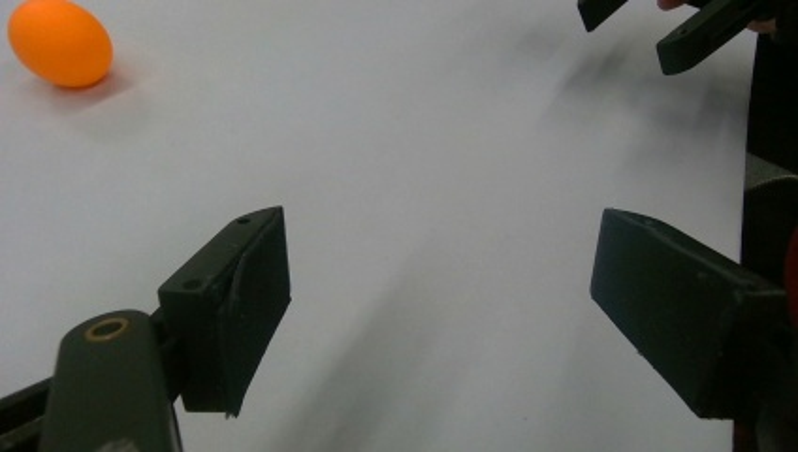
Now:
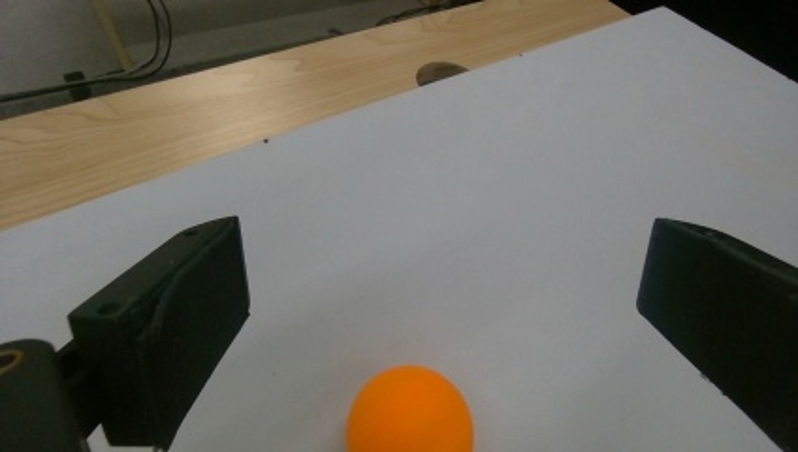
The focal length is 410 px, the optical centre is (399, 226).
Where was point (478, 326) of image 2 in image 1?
[150, 31]
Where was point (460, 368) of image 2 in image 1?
[133, 48]
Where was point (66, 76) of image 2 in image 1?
out of view
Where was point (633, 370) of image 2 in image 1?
[263, 35]
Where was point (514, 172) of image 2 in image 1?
out of view
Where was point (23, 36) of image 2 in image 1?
out of view
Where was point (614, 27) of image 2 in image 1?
out of view
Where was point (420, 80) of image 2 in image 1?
out of view
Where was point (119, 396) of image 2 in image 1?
on the gripper
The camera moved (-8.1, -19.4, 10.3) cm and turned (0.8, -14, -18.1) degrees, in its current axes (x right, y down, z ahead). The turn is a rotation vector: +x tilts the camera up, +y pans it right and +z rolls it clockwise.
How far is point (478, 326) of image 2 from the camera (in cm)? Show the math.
Match in image 1: (150, 31)
Lens distortion: small
Without the rotation = (150, 31) rotated by (-0.8, 14, 18.1) degrees = (333, 8)
Shift in y = 8 - 326 = -318 px
Pixels from centre = 8 - 226 = -218 px
Depth = (focal length · move down - pixels from centre · move ahead) / shift = (410 · (-19.4) - (-218) · 10.3) / (-318) = (-7954 - (-2245.4)) / (-318) = -5708.6 / (-318) = 18.0 cm
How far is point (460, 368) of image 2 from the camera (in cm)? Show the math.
Match in image 1: (133, 48)
Lens distortion: small
Without the rotation = (133, 48) rotated by (-0.8, 14, 18.1) degrees = (315, 20)
Shift in y = 20 - 368 = -348 px
Pixels from centre = 20 - 226 = -206 px
Depth = (focal length · move down - pixels from centre · move ahead) / shift = (410 · (-19.4) - (-206) · 10.3) / (-348) = (-7954 - (-2121.8)) / (-348) = -5832.2 / (-348) = 16.8 cm
